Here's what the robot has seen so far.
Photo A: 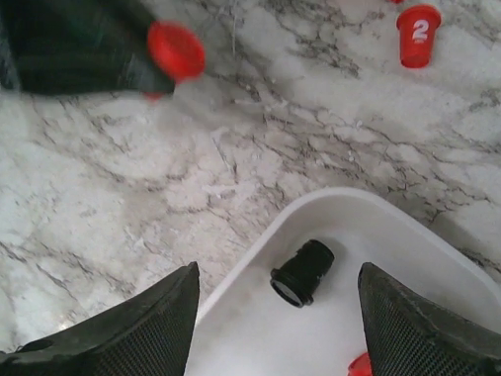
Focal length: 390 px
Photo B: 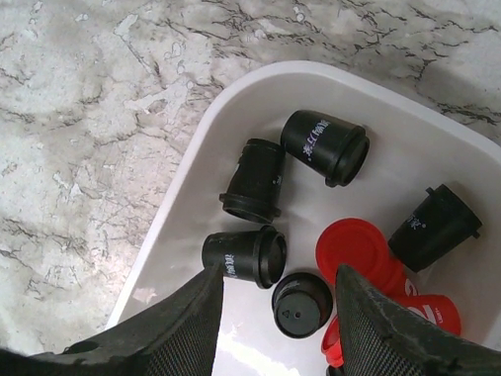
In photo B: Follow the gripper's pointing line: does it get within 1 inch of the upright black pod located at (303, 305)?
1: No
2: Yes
1
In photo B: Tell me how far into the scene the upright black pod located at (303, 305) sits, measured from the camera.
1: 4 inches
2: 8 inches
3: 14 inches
2
